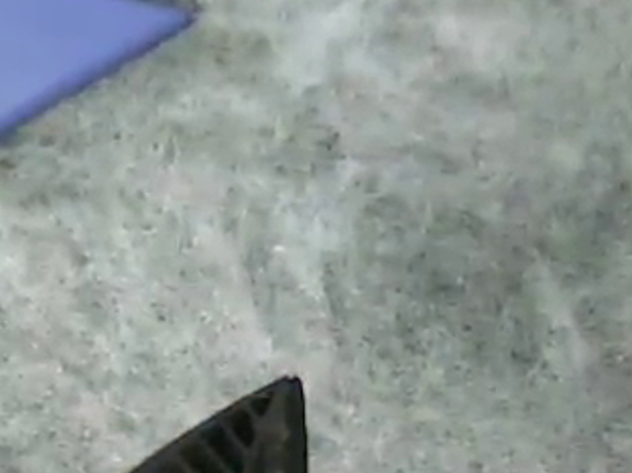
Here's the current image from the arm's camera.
distance from camera to the point at (342, 210): 14.9 centimetres
sensor-to-point at (429, 100) distance: 14.6 centimetres
straight-line distance the point at (533, 388) to the point at (167, 110): 7.6 centimetres
camera depth of the point at (49, 240): 15.2 centimetres
